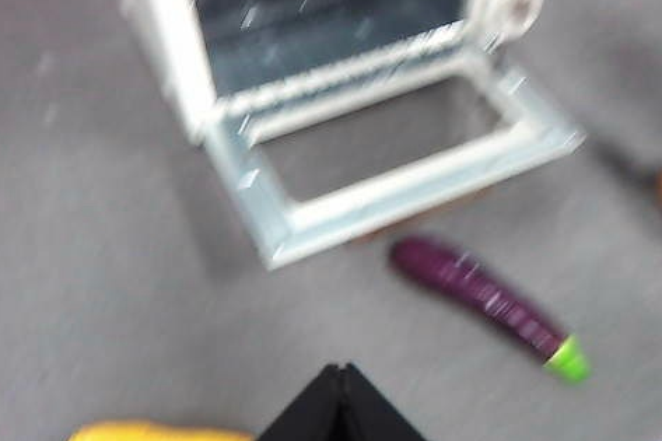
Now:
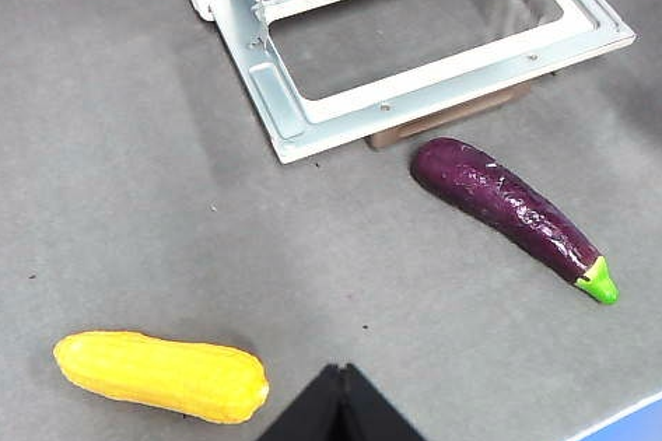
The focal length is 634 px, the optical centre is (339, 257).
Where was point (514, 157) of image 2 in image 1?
[482, 250]
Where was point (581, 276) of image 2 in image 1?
[552, 355]
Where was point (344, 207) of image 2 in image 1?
[332, 300]
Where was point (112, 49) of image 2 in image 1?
[114, 164]
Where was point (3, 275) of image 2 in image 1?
[13, 377]
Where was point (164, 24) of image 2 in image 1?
[161, 140]
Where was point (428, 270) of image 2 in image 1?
[412, 356]
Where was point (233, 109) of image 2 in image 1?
[226, 214]
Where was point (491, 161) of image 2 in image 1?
[462, 254]
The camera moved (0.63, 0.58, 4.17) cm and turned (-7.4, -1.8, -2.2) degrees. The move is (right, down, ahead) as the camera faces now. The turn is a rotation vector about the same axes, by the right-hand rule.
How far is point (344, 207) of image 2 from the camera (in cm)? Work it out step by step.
In image 1: (332, 300)
Lens distortion: small
With the camera's turn undone = (332, 300) rotated by (7.4, 1.8, 2.2) degrees = (352, 218)
Shift in y = 218 - 207 = 11 px
Pixels from centre = 218 - 257 = -39 px
Depth = (focal length * move down - pixels from centre * move ahead) / shift = (634 * 0.58 - (-39) * 4.17) / 11 = (367.72 - (-162.63)) / 11 = 530.35 / 11 = 48.2 cm
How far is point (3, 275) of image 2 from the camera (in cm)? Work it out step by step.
In image 1: (13, 377)
Lens distortion: small
With the camera's turn undone = (13, 377) rotated by (7.4, 1.8, 2.2) degrees = (40, 281)
Shift in x = 40 - 3 = 37 px
Pixels from centre = 40 - 339 = -299 px
Depth = (focal length * move right - pixels from centre * move ahead) / shift = (634 * 0.63 - (-299) * 4.17) / 37 = (399.42 - (-1246.83)) / 37 = 1646.25 / 37 = 44.5 cm
